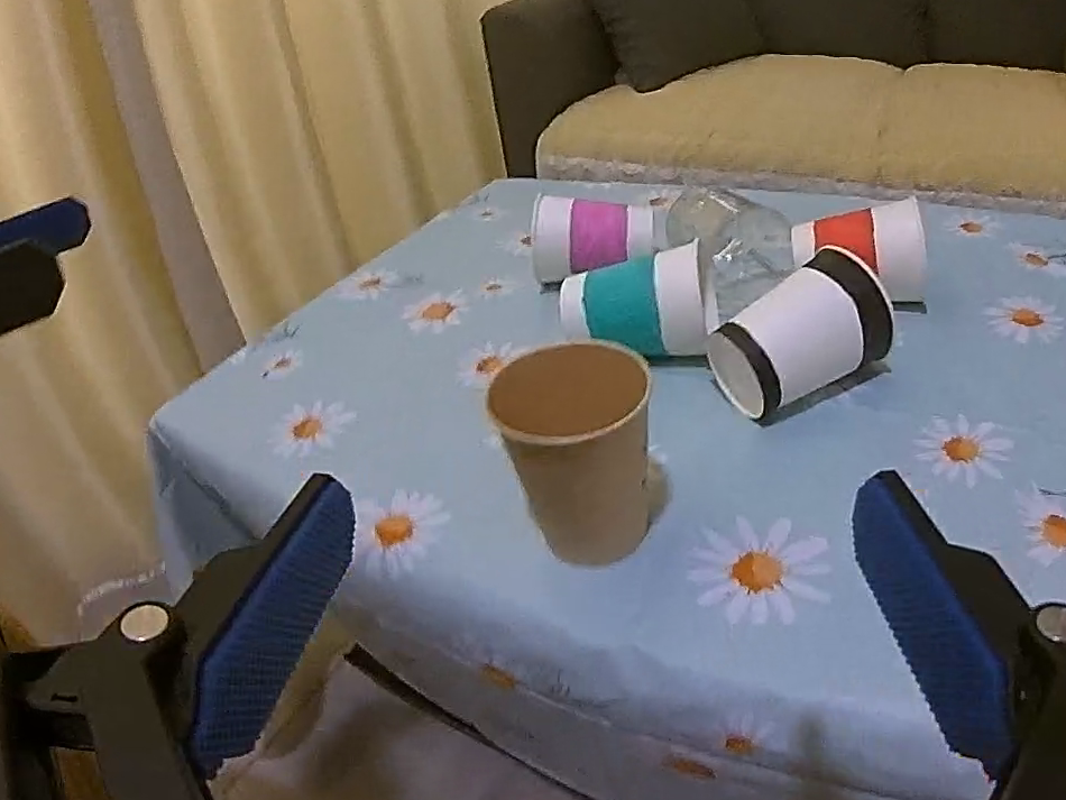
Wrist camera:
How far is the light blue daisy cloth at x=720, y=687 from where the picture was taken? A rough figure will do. 24 cm.
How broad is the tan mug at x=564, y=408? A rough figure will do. 6 cm.
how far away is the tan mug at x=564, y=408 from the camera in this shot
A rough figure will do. 31 cm.
